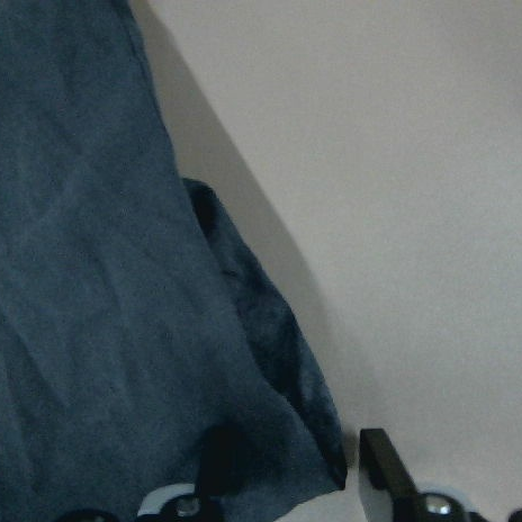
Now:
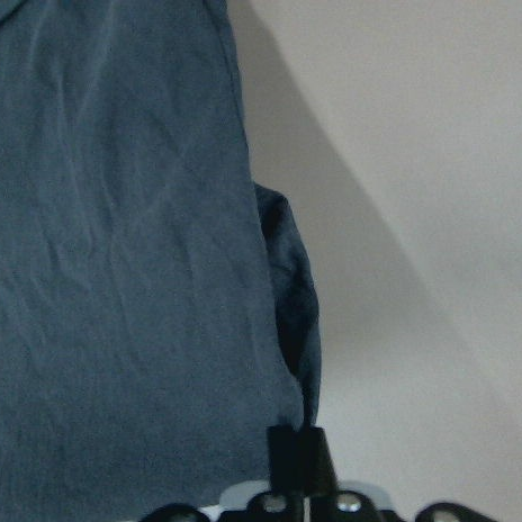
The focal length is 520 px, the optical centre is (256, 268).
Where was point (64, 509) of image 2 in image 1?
out of view
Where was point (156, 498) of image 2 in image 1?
out of view
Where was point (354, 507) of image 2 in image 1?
on the gripper
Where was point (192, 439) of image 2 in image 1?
out of view
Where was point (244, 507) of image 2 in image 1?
on the gripper
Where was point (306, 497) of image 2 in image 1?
on the gripper
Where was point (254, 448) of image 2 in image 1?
out of view
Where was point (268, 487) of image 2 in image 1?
on the gripper
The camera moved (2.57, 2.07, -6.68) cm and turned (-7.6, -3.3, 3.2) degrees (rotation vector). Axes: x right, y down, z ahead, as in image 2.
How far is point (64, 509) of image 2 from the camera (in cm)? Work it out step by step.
In image 1: out of view, so can't triangulate
Depth ≈ 21.6 cm
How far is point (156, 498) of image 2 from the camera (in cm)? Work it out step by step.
In image 1: out of view, so can't triangulate
Depth ≈ 20.4 cm
